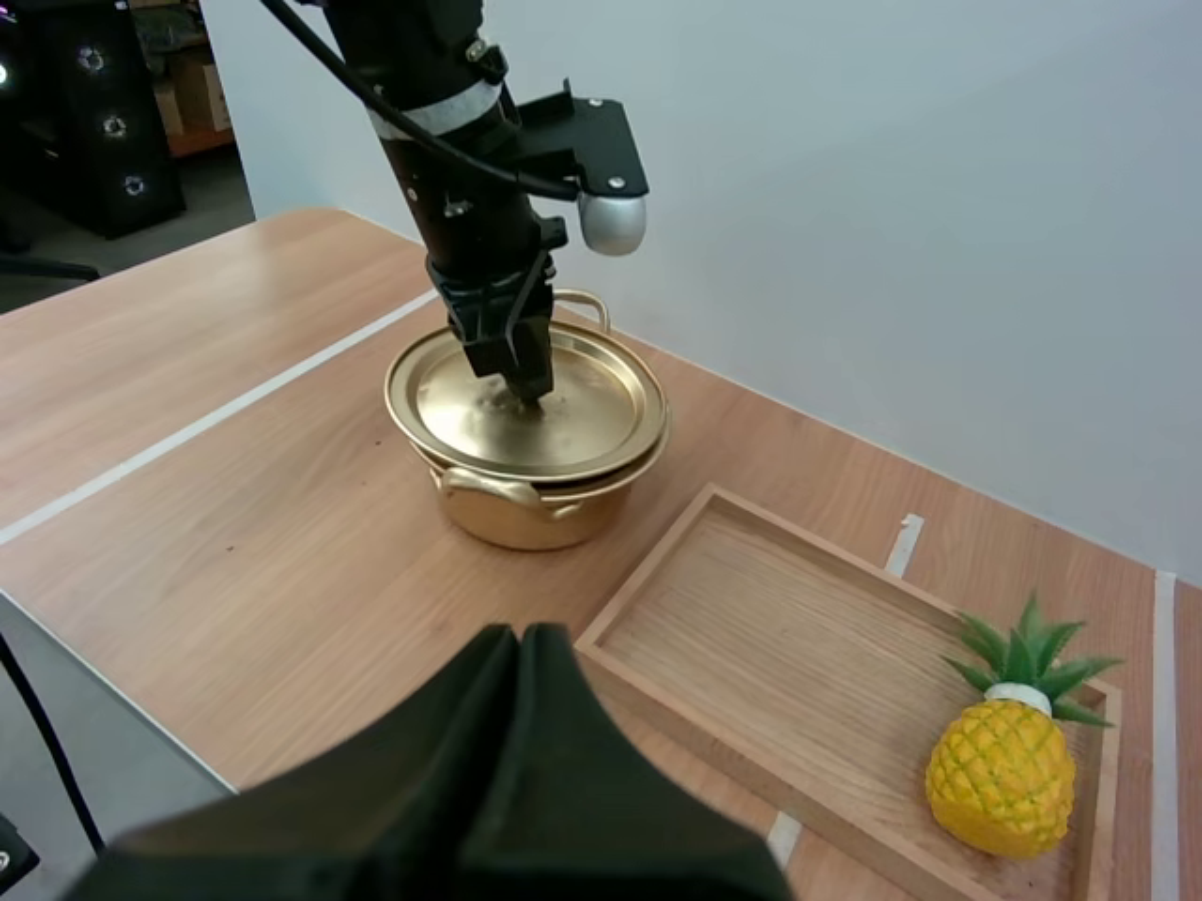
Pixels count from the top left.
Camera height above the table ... 35.2 centimeters
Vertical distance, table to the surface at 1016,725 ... 6.5 centimeters
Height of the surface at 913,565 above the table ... 0.0 centimeters
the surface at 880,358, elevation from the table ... 7.2 centimeters
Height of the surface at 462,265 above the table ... 17.9 centimeters
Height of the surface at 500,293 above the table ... 17.3 centimeters
